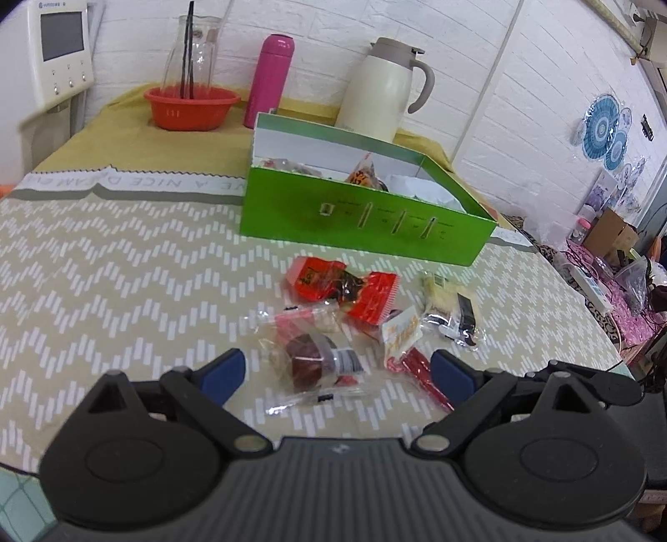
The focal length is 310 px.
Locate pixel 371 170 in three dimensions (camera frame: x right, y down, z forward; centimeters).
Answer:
(2.9, -11.1, 30.9)

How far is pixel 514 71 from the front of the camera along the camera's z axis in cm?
63.6

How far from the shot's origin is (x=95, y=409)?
6.3 centimetres

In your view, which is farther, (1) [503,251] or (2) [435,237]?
(1) [503,251]

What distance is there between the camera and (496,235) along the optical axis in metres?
0.495

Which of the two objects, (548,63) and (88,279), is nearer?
(88,279)

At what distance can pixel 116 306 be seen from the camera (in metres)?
0.169

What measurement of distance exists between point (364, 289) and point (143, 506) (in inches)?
8.84

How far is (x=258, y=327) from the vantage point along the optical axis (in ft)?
0.662

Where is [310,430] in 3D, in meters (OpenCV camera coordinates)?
(-0.019, 0.086, 0.159)

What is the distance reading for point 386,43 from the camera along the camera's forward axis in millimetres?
479

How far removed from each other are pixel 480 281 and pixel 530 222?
27.42 inches

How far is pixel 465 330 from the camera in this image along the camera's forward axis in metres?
0.251

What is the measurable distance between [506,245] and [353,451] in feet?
1.678

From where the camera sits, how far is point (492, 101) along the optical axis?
2.281 ft

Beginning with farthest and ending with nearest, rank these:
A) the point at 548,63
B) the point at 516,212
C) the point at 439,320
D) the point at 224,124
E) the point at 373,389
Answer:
the point at 516,212, the point at 548,63, the point at 224,124, the point at 439,320, the point at 373,389

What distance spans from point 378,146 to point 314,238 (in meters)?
0.242

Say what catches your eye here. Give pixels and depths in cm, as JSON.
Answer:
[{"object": "green box", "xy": [363, 225], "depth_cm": 29.0}, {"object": "red bowl", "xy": [192, 106], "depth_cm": 39.7}, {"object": "red wrapped snack", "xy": [342, 286], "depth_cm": 23.8}, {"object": "dark brown snack", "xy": [311, 361], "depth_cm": 16.4}, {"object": "long red sausage pack", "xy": [413, 363], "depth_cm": 21.3}, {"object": "cream thermos jug", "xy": [388, 88], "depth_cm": 52.4}]
